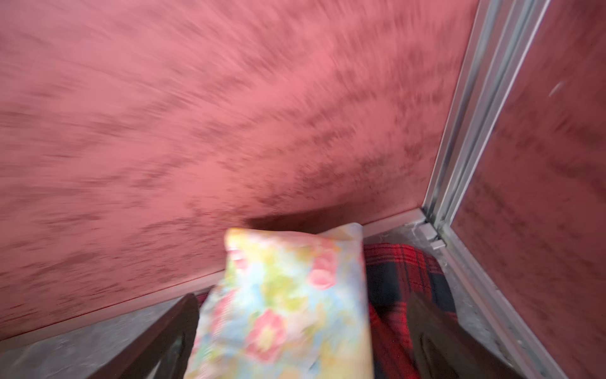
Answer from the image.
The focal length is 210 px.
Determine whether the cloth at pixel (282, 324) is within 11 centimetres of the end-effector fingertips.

no

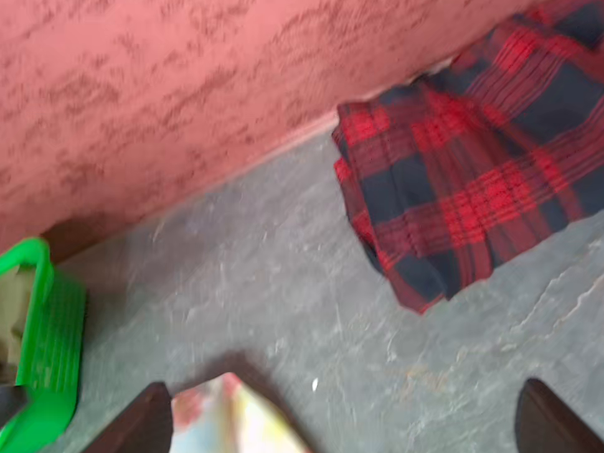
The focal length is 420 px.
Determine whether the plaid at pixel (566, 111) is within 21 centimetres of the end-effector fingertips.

no

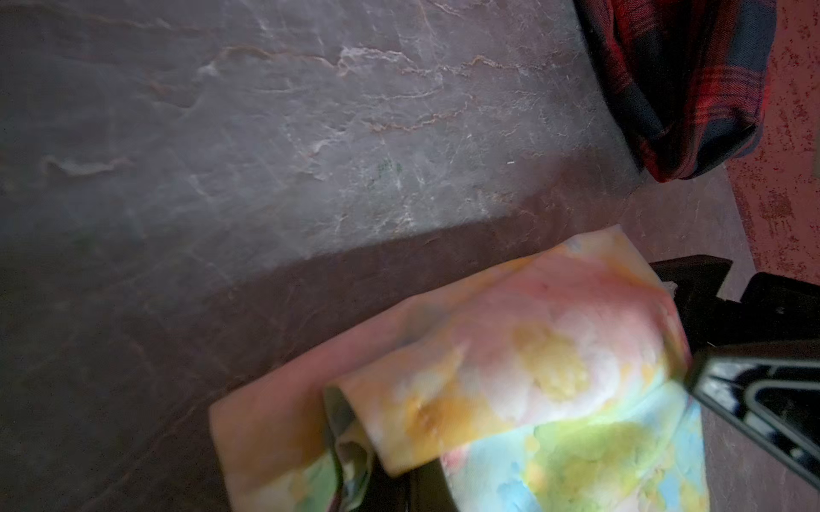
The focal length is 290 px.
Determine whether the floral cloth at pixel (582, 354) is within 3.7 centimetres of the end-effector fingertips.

no

